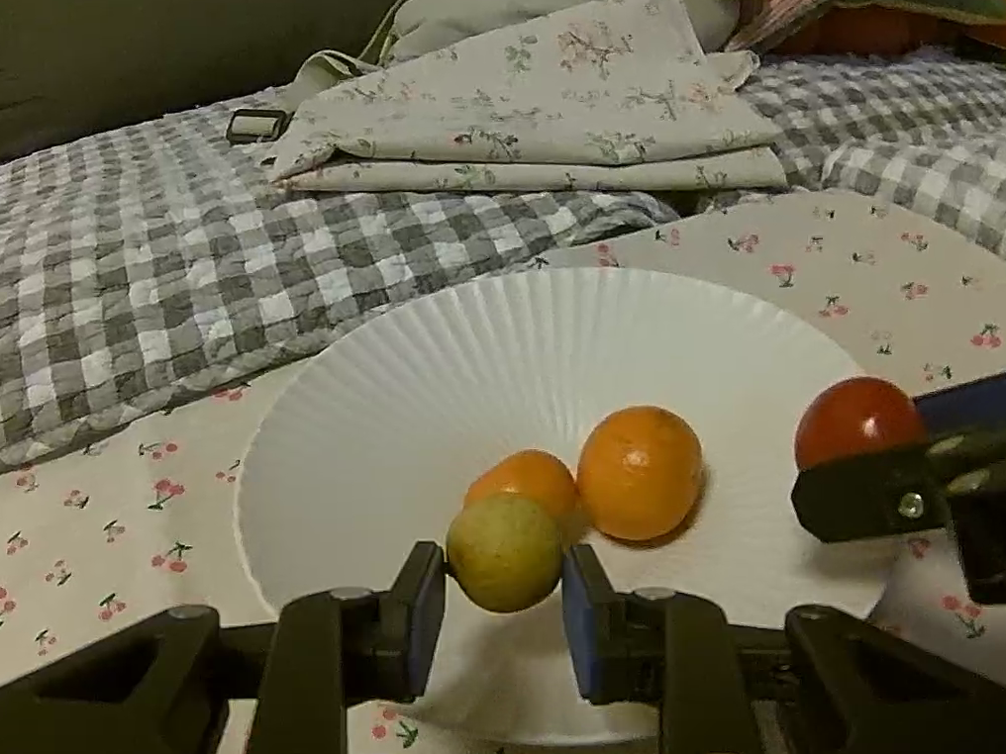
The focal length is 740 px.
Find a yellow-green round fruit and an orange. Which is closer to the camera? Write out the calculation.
Yellow-green round fruit: pixel (505, 541), depth ≈ 14.9 cm
Orange: pixel (638, 479), depth ≈ 22.1 cm
Comparison: 14.9 < 22.1
Answer: yellow-green round fruit
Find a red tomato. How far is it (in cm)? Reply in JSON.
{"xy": [857, 416], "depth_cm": 15.7}
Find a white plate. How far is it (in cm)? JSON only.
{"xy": [362, 461], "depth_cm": 25.5}
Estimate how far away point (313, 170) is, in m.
0.385
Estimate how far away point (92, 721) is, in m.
0.062
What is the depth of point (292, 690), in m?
0.075
